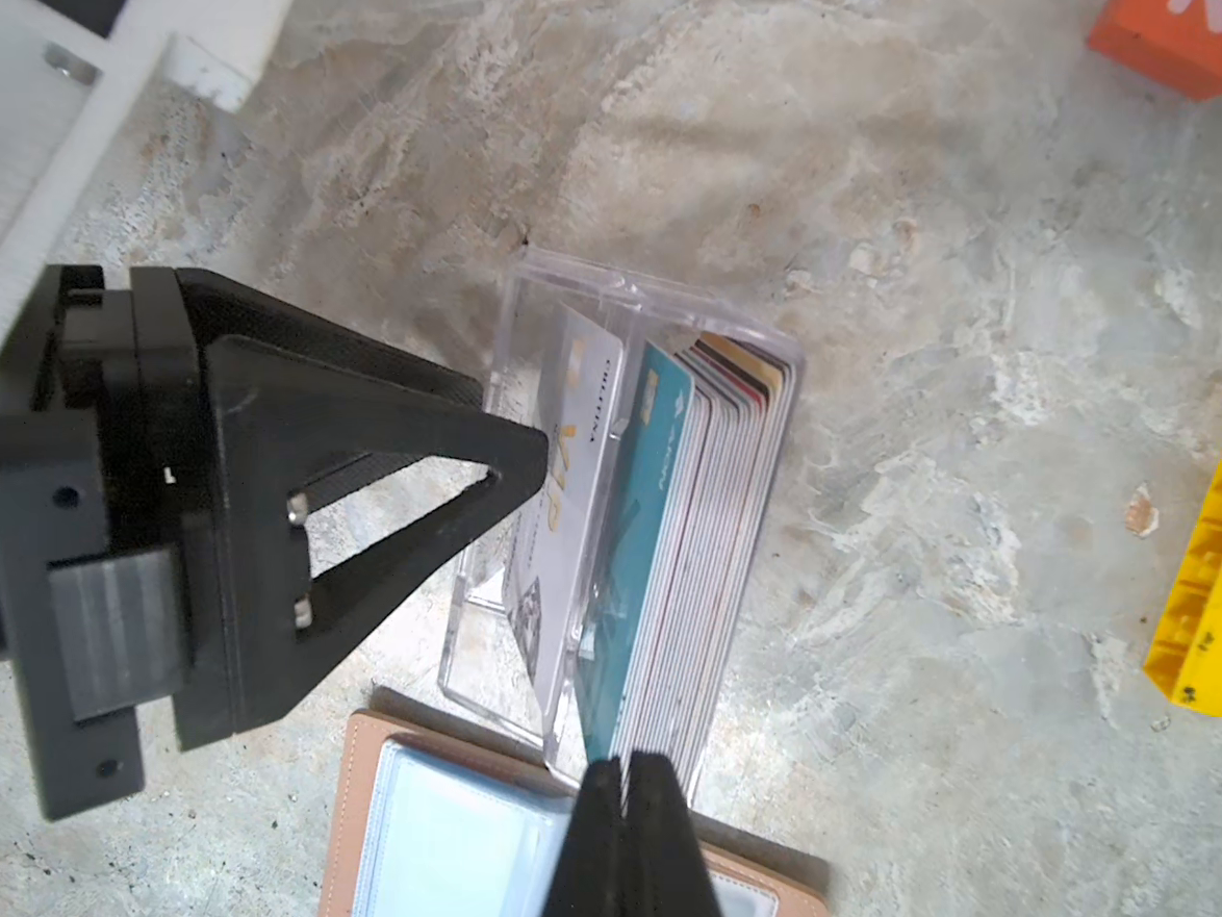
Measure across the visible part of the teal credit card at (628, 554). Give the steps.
Real size ≈ 8.1 cm
Opposite edges: (586, 751), (671, 358)
Size in the image = √((671 − 586)² + (751 − 358)²) = 402 px
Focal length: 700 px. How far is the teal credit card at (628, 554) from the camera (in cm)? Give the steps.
Distance = focal length × real size ÷ size in the image = 700 × 8.1 ÷ 402 = 14.1 cm
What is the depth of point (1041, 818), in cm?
19.7
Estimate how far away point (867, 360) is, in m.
0.188
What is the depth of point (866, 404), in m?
0.190
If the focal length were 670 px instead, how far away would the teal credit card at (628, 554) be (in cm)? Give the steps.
Distance = focal length × real size ÷ size in the image = 670 × 8.1 ÷ 402 = 13.5 cm
